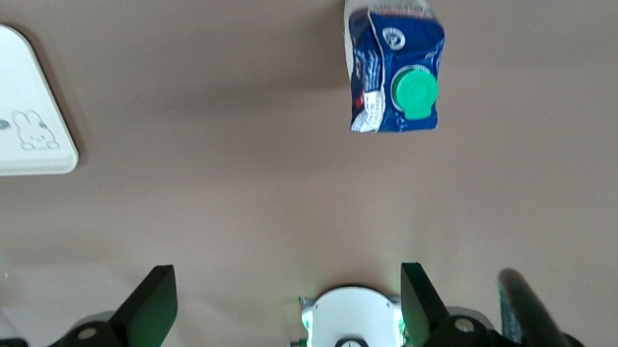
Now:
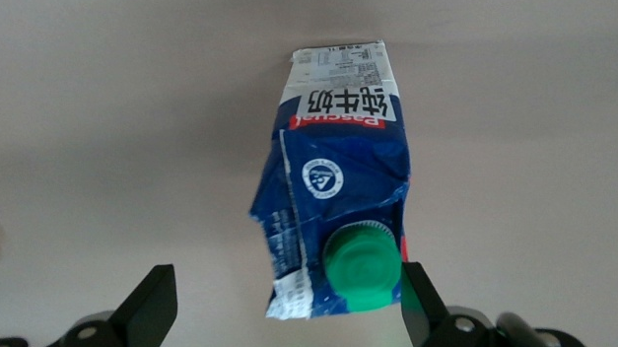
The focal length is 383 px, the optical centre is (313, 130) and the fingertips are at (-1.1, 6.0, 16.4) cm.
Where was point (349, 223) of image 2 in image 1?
[408, 65]
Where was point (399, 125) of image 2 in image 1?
[435, 19]
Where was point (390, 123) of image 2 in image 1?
[429, 18]
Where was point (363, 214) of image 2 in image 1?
[416, 60]
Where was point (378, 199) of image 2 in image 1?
[426, 49]
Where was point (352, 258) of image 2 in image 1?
[410, 83]
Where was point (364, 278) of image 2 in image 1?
[416, 96]
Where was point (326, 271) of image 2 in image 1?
[394, 91]
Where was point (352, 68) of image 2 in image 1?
out of view
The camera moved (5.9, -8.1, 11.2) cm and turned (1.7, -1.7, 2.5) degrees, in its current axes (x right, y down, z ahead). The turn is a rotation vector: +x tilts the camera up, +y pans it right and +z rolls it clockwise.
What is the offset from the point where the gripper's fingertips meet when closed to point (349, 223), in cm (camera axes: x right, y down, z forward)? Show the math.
Match in image 1: (408, 65)
Lens distortion: small
Corrected for the turn = (408, 65) rotated by (-1.7, 1.7, -2.5) degrees = (417, 72)
Parallax in y = 72 − 223 = -151 px
Pixels from centre = 72 − 130 = -58 px
Depth = (focal length × move down − pixels from centre × move ahead) ÷ parallax = (383 × (-8.1) − (-58) × 11.2) ÷ (-151) = (-3102.3 − (-649.6)) ÷ (-151) = -2452.7 ÷ (-151) = 16.2 cm
Right of the camera = (x − centre x) × depth ÷ focal length = (349 − 313) × 16.2 ÷ 383 = 1.5 cm
Down from the camera = (y − centre y) × depth ÷ focal length = (223 − 130) × 16.2 ÷ 383 = 3.9 cm
Offset = (right, down, depth) − fingertips = (1.5, 3.9, 16.2) − (-1.1, 6.0, 16.4) = (2.6, -2.1, -0.2) cm
If I closed now, would that point be between the fingertips? no
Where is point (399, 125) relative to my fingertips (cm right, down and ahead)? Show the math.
Match in image 1: (435, 19)
Lens distortion: small
Corrected for the turn = (435, 19) rotated by (-1.7, 1.7, -2.5) degrees = (442, 25)
Parallax in y = 25 − 125 = -100 px
Pixels from centre = 25 − 130 = -105 px
Depth = (focal length × move down − pixels from centre × move ahead) ÷ parallax = (383 × (-8.1) − (-105) × 11.2) ÷ (-100) = (-3102.3 − (-1176)) ÷ (-100) = -1926.3 ÷ (-100) = 19.3 cm
Right of the camera = (x − centre x) × depth ÷ focal length = (399 − 313) × 19.3 ÷ 383 = 4.3 cm
Down from the camera = (y − centre y) × depth ÷ focal length = (125 − 130) × 19.3 ÷ 383 = -0.3 cm
Offset = (right, down, depth) − fingertips = (4.3, -0.3, 19.3) − (-1.1, 6.0, 16.4) = (5.4, -6.3, 2.9) cm
If I closed now, would that point be between the fingertips? no
